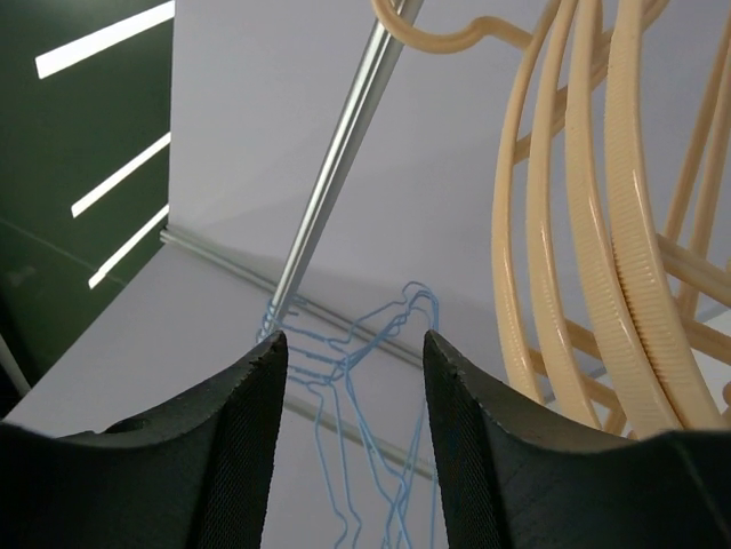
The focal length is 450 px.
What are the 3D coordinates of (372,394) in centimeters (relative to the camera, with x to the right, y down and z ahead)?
(1.6, 25.5, 98.9)

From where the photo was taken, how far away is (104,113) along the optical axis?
1.506m

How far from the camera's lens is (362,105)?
0.273m

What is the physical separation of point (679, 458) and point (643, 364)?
0.283 ft

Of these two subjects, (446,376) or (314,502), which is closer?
(446,376)

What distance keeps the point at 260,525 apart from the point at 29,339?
105.06 inches

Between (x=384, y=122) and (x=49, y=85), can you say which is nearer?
(x=384, y=122)

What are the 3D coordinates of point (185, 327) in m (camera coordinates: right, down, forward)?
(-0.369, 0.101, 0.913)

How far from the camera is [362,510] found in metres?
0.847

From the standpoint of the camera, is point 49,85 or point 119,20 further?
point 119,20

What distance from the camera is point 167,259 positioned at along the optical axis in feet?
3.220

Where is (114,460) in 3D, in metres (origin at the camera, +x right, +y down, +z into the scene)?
(-0.025, 0.018, 0.045)

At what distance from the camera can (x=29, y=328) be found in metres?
2.116

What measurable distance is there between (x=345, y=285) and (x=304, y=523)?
0.460 metres

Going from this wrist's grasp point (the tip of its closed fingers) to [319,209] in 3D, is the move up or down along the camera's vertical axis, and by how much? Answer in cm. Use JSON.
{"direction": "up", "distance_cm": 7.2}

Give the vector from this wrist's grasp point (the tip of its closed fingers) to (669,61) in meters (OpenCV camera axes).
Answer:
(0.351, -0.268, 0.355)

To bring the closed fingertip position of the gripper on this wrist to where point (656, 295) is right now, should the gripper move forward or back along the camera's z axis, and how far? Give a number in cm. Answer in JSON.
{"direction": "back", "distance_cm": 4.0}

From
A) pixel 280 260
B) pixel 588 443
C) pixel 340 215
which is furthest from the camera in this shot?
pixel 280 260

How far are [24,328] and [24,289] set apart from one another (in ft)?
1.256

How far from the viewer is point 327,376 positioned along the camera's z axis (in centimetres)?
96.3

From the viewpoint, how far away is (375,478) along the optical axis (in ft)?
2.875

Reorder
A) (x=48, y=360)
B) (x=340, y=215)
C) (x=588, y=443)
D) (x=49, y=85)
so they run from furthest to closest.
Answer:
(x=48, y=360), (x=49, y=85), (x=340, y=215), (x=588, y=443)

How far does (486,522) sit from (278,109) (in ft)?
2.337

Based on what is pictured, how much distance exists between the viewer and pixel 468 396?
0.092 metres

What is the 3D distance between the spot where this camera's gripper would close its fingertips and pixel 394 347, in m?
0.922

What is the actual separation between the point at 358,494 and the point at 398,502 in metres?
0.079

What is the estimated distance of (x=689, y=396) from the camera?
0.344ft
